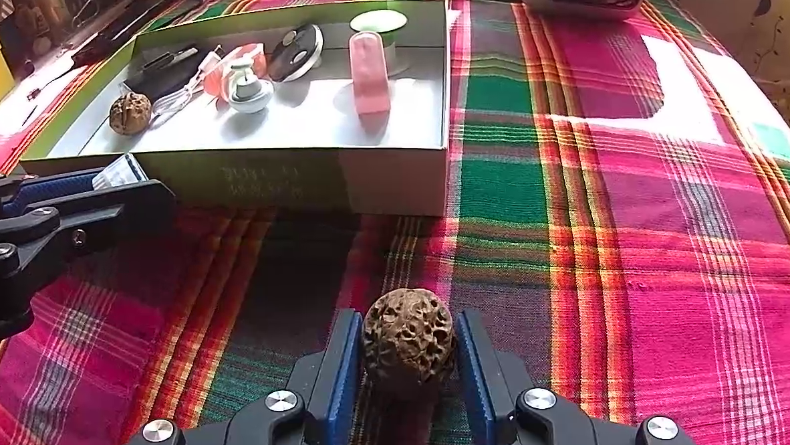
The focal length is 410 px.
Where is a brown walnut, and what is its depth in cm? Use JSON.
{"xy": [407, 350], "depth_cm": 10.3}
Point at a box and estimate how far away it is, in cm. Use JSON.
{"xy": [300, 178], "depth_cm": 15.4}
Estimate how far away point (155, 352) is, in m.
0.131
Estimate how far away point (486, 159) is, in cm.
18.7
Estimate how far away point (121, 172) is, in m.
0.119
